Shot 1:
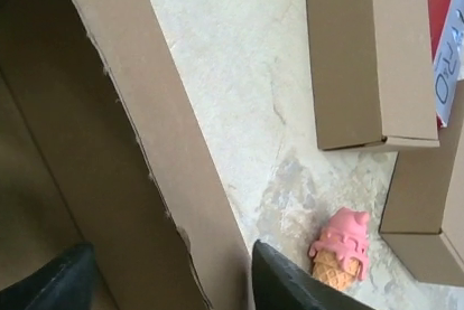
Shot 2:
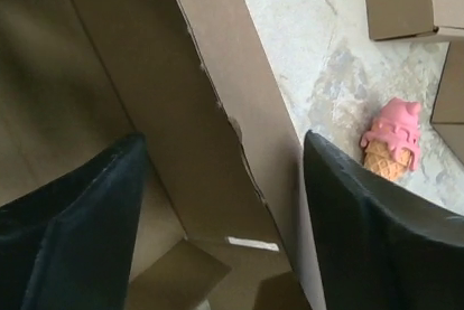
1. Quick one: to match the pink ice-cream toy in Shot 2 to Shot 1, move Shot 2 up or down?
down
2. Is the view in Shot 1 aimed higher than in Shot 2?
yes
